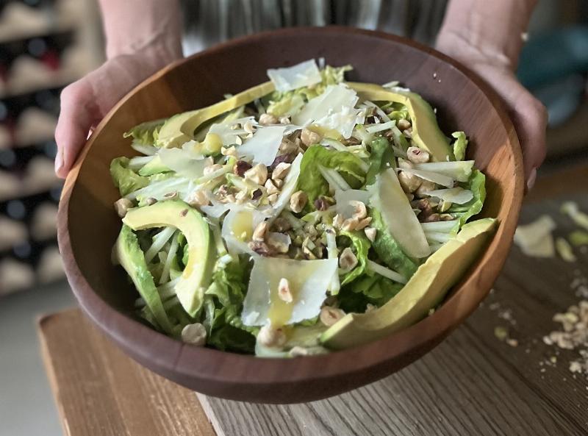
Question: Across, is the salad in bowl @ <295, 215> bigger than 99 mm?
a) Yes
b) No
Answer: a) Yes

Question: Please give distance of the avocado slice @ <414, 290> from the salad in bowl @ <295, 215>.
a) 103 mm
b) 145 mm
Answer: a) 103 mm

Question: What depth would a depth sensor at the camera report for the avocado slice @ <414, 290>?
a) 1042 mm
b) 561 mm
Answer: b) 561 mm

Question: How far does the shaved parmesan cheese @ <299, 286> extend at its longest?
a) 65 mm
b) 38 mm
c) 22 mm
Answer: a) 65 mm

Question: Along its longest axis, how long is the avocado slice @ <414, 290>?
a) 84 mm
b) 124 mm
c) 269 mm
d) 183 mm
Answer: b) 124 mm

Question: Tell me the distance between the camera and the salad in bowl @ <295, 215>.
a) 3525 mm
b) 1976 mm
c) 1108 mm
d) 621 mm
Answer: d) 621 mm

